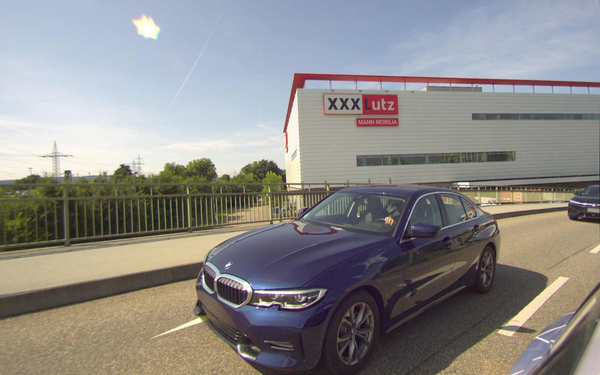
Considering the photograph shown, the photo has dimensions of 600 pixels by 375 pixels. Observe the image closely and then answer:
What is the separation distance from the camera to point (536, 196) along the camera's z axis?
76.7 feet

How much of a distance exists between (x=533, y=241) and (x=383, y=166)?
2586 inches

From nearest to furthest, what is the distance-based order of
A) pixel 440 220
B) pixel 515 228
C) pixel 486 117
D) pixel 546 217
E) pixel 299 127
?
pixel 440 220 → pixel 515 228 → pixel 546 217 → pixel 299 127 → pixel 486 117

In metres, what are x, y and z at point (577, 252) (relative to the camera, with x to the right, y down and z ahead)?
(6.10, 1.43, 6.72)

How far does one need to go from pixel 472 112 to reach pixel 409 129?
17.9 meters

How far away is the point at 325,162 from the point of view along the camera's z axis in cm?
6906

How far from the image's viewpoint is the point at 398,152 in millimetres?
72655

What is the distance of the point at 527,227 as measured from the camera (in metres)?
10.2

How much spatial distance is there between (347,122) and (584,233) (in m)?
62.6

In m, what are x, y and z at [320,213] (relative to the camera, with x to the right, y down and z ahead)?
(0.33, 0.39, 4.27)

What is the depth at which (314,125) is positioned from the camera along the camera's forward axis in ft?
225

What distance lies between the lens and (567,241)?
26.1 feet

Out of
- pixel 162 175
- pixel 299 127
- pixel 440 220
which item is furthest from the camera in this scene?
pixel 299 127

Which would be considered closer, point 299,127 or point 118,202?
point 118,202

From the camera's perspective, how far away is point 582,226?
10.9m

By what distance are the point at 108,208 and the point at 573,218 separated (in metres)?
31.0

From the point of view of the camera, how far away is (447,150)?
75.1 meters

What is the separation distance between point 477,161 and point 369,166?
93.9ft

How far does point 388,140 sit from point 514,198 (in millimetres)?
52268

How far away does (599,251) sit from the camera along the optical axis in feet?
22.4

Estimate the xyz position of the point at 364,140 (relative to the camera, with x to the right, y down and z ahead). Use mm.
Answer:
(15659, -9525, 70934)

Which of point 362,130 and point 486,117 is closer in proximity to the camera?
point 362,130

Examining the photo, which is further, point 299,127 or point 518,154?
point 518,154
